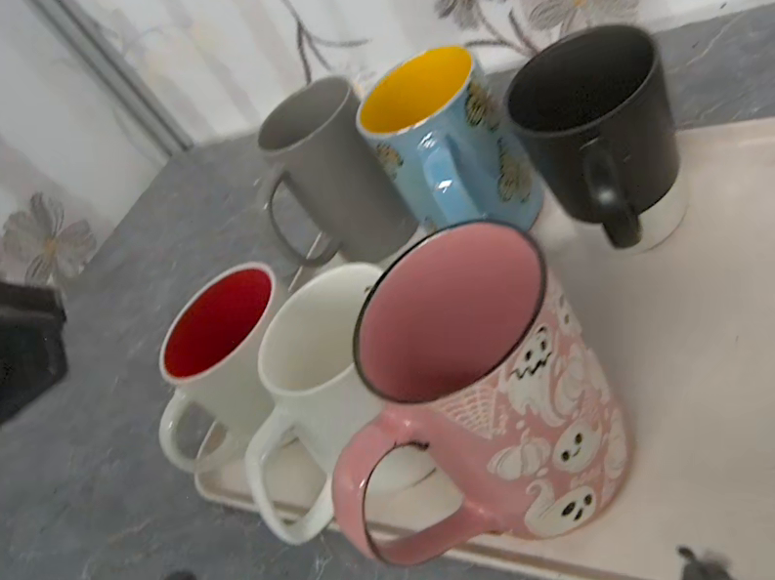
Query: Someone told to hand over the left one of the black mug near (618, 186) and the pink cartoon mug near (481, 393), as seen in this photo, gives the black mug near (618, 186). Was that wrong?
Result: yes
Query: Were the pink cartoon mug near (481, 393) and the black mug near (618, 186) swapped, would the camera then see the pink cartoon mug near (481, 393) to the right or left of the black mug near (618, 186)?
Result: right
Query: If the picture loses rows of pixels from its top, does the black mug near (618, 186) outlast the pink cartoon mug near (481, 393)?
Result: no
